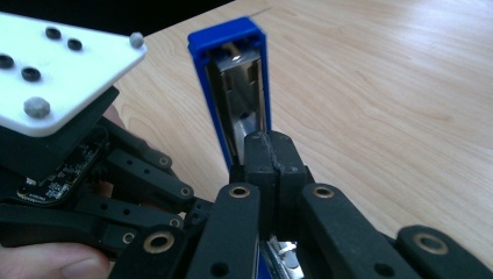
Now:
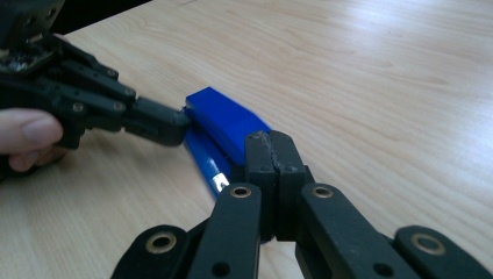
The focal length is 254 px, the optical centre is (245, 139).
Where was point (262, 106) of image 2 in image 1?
hidden
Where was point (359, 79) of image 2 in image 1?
[460, 167]
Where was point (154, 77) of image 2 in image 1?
[197, 123]
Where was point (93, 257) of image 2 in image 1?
out of view
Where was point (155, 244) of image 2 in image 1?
on the gripper
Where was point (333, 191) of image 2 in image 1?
on the gripper
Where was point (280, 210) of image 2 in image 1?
on the gripper
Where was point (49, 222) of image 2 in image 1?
out of view
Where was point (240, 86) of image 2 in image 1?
hidden
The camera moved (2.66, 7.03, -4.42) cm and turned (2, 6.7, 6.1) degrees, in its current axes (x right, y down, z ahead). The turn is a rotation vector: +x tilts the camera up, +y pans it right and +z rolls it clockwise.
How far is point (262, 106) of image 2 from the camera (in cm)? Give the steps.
Match in image 1: hidden, so can't triangulate
Depth by eye ≈ 23.5 cm
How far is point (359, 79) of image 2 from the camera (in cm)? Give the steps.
Match in image 1: (460, 167)
Lens distortion: small
With the camera's turn undone = (460, 167) rotated by (-2, -6.7, -6.1) degrees = (416, 154)
Shift in y = 154 - 79 = 75 px
Pixels from centre = 154 - 139 = 15 px
Depth = (focal length × move down - pixels from centre × move ahead) / shift = (254 × 7.03 - 15 × (-4.42)) / 75 = (1785.62 - (-66.3)) / 75 = 1851.92 / 75 = 24.7 cm
